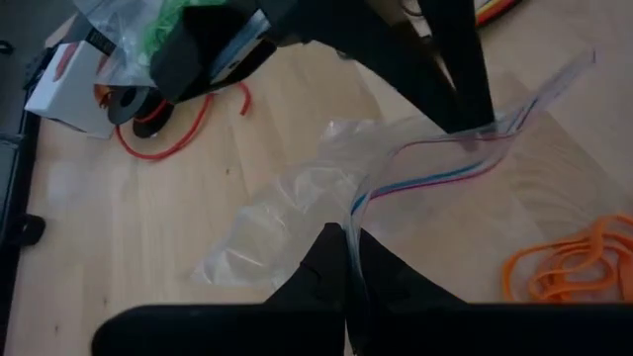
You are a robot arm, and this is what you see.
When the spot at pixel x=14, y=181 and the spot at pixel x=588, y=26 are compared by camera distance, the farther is the spot at pixel x=14, y=181.
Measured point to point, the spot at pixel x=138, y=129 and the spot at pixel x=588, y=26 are 42 centimeters apart.
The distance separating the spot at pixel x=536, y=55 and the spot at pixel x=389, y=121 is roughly 10 centimeters.
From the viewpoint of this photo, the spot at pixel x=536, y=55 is 21 centimeters away.
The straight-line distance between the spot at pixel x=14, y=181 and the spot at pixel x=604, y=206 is 63 centimeters.
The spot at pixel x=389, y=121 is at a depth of 24 centimeters.
